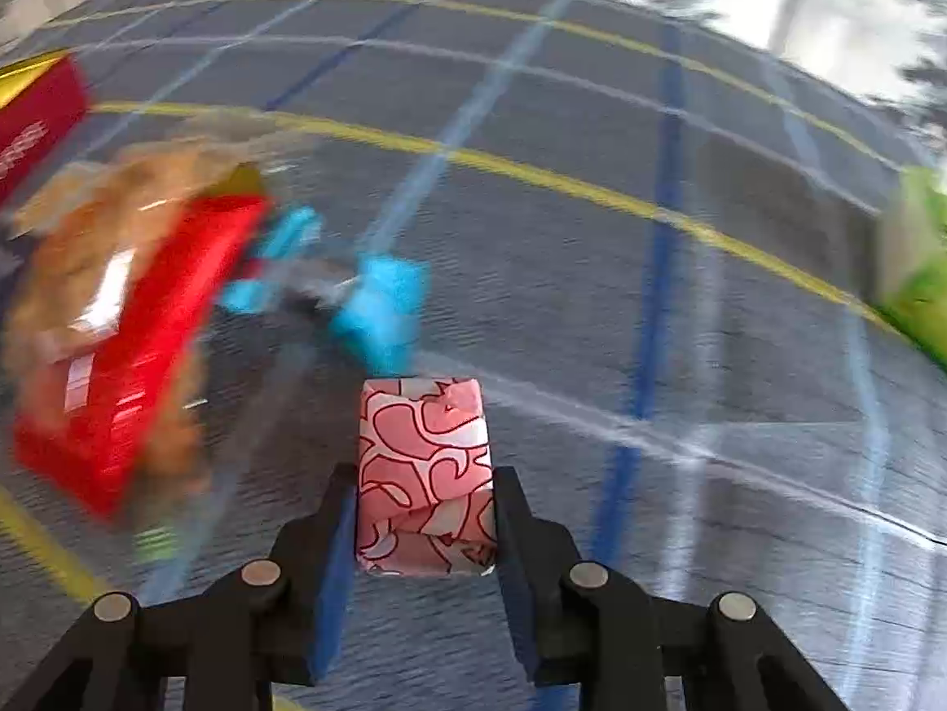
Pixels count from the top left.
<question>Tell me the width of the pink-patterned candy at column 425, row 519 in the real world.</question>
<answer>2.9 cm.</answer>
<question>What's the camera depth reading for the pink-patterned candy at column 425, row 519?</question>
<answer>10.1 cm.</answer>
